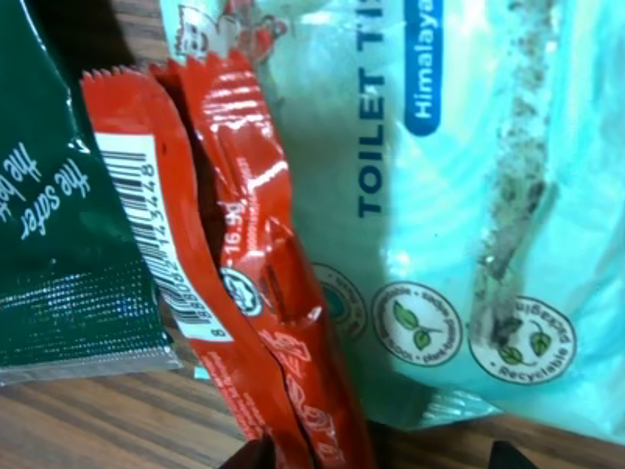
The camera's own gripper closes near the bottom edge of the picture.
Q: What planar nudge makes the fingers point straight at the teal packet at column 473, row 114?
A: right by 0.4 inches, then up by 2.5 inches
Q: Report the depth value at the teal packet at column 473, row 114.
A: 2.3 inches
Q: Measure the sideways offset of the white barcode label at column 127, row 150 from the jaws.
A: left by 1.3 inches
